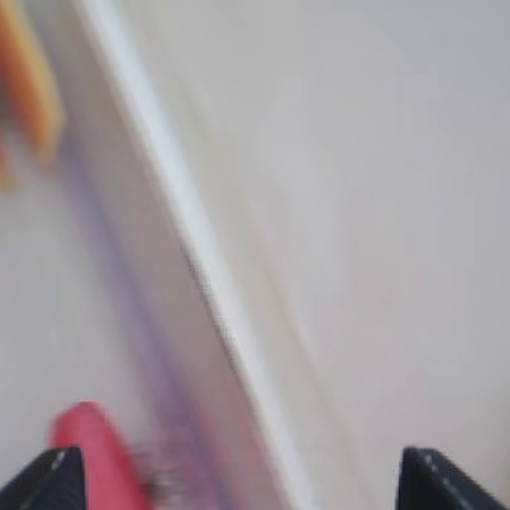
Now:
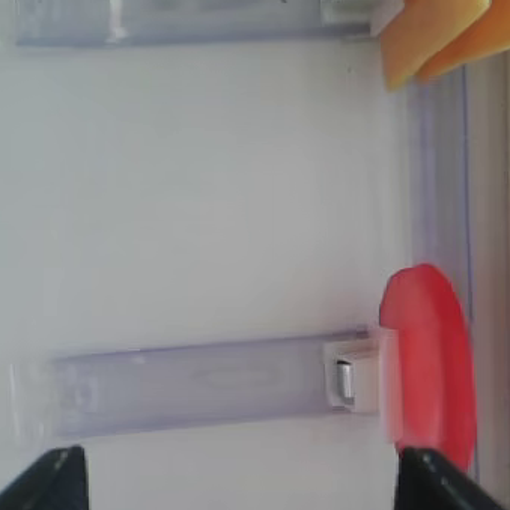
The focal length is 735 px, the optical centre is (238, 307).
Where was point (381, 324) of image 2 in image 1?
hidden
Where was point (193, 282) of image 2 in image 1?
out of view
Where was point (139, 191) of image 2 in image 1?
out of view
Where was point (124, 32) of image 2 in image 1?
out of view
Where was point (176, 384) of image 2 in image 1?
out of view
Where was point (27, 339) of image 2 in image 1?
out of view
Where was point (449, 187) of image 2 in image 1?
[143, 273]
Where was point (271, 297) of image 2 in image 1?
out of view
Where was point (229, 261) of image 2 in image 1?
out of view
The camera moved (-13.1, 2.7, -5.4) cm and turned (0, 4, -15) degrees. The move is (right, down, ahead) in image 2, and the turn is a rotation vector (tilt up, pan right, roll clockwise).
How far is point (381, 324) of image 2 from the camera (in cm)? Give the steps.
Match in image 1: hidden, so can't triangulate
Estimated depth: about 27.4 cm
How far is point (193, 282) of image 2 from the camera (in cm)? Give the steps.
Match in image 1: out of view, so can't triangulate
Estimated depth: about 29.6 cm
